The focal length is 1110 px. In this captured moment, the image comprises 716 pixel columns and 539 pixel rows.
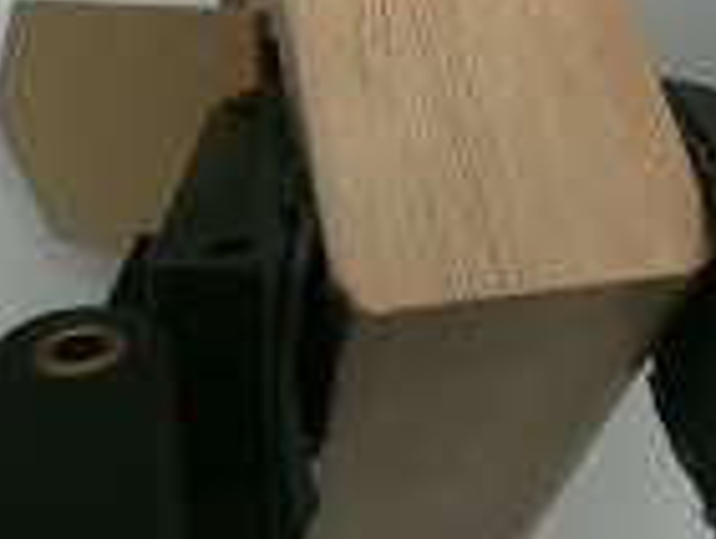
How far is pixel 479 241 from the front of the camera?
0.07 m

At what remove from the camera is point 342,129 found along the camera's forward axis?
0.238 feet

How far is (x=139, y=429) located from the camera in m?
0.07

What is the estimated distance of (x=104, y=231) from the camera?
0.20 m

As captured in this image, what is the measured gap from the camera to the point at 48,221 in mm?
207

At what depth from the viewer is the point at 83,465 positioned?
0.209ft

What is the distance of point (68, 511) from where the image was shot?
2.39 inches

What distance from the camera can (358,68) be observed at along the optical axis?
7.4 centimetres

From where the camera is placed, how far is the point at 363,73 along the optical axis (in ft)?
0.24

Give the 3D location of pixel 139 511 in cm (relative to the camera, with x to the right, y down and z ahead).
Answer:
(-1.2, 1.3, 6.1)
